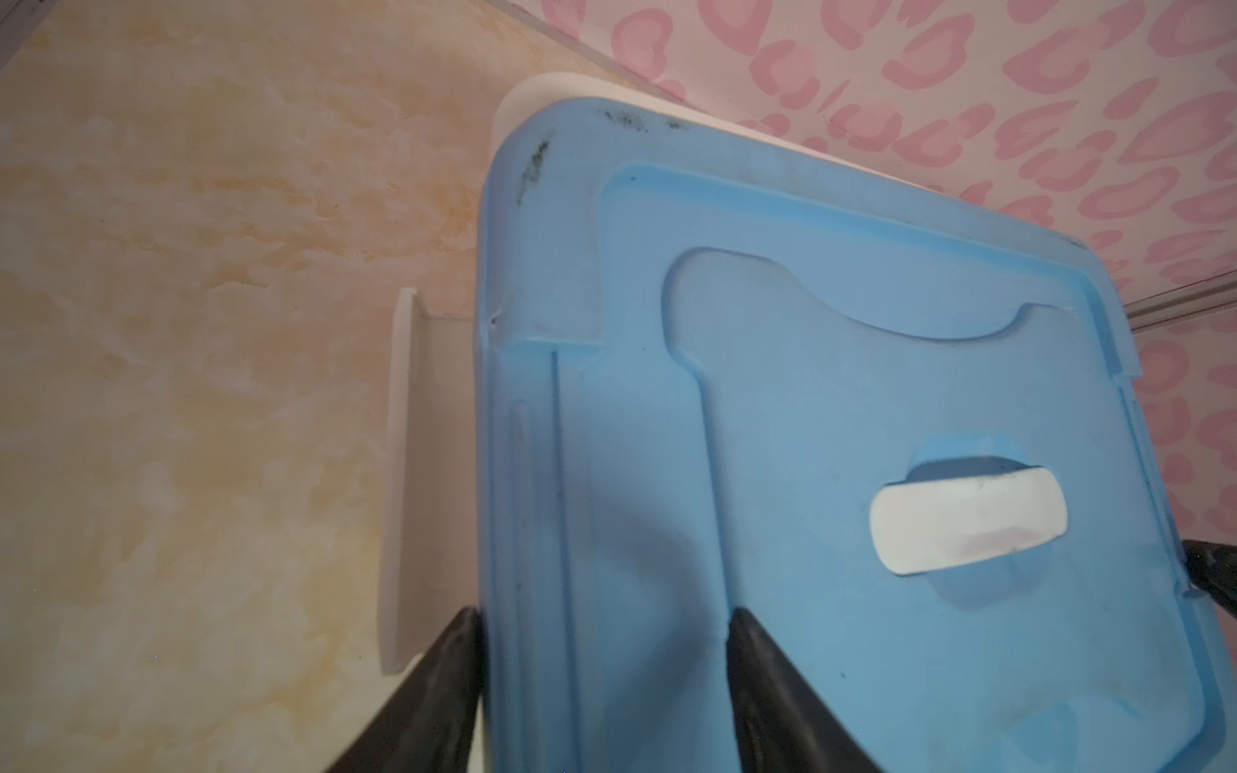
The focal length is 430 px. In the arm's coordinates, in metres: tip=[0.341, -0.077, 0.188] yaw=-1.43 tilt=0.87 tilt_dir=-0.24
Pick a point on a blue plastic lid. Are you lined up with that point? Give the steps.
Blue plastic lid: pixel (767, 331)
Spot straight below the gripper: (599, 635)
Error right in the picture ≈ 0.053 m
Error up in the picture ≈ 0.074 m
Picture right, in the arm's axes = (cos(yaw), sin(yaw)) = (cos(-1.43), sin(-1.43)) = (0.140, -0.990)
Picture up, in the arm's axes = (-sin(yaw), cos(yaw)) = (0.990, 0.140)
Move = error right × picture right + error up × picture up = 0.053 × (0.140, -0.990) + 0.074 × (0.990, 0.140) = (0.081, -0.042) m
Goal = tip + move = (0.341, -0.077) + (0.081, -0.042) = (0.422, -0.119) m
Length of the move = √(0.081² + (-0.042)²) = 0.091 m
Lined up (within 0.02 m)? 0.091 ≥ 0.02, so no
